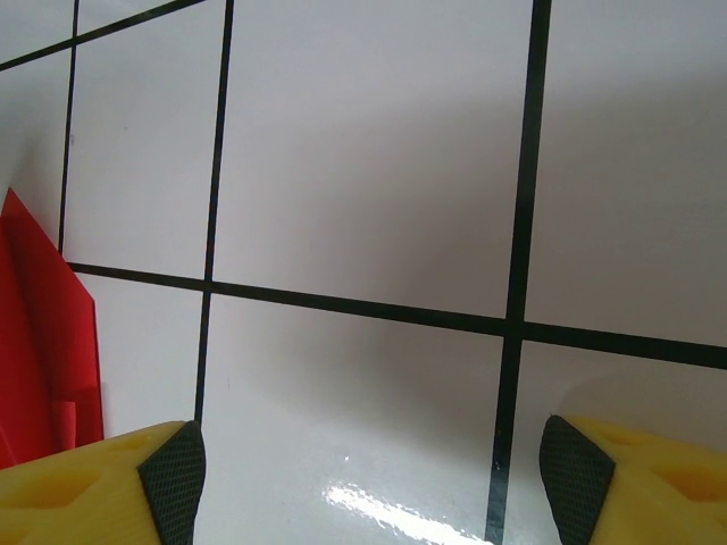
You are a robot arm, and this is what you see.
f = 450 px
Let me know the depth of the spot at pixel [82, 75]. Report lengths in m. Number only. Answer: 0.194
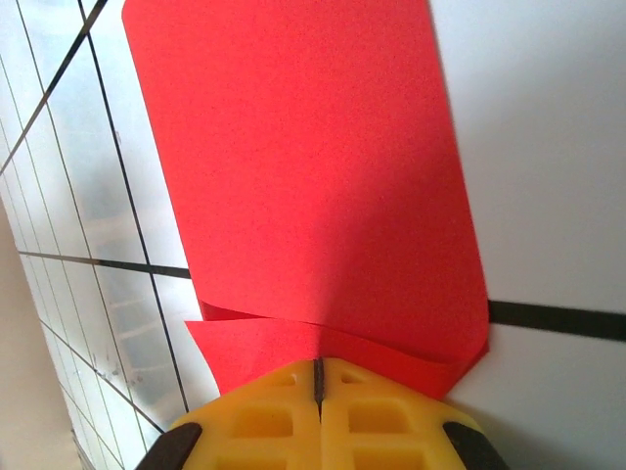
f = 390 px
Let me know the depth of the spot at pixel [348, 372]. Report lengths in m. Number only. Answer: 0.082
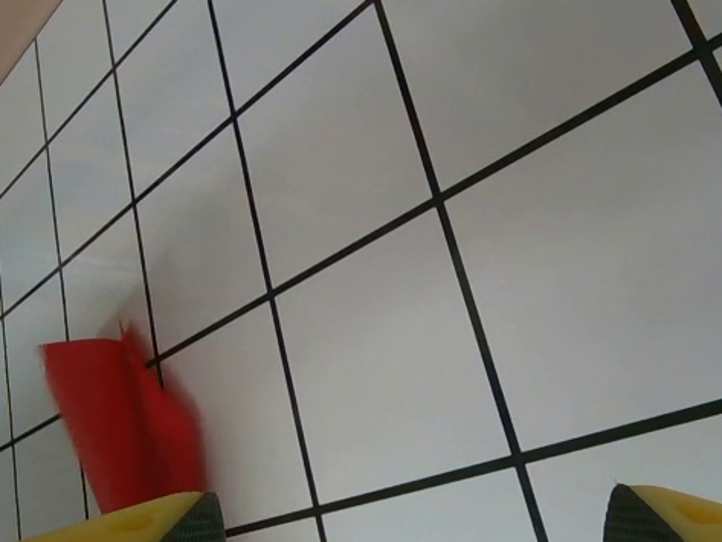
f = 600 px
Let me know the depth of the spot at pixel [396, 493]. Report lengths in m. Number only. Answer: 0.231
